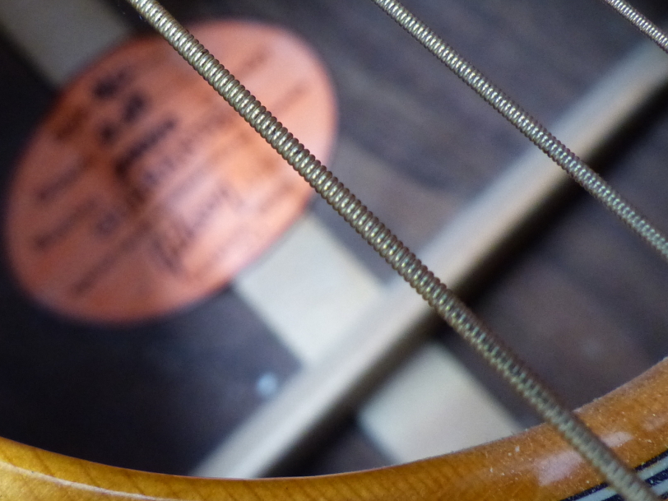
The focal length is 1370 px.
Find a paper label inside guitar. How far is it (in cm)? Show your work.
Position in the image: (162, 174)
Endpoints: (24, 288), (313, 53)
Apparent span = sqrt((313 - 24)**2 + (288 - 53)**2) = 372 px
Actual span ~ 7.2 cm
Distance from the camera = focal length * actual span / apparent span = 1370 * 7.2 / 372 = 26.5 cm
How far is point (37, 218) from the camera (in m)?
0.26
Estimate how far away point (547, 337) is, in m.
0.24
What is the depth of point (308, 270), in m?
0.26
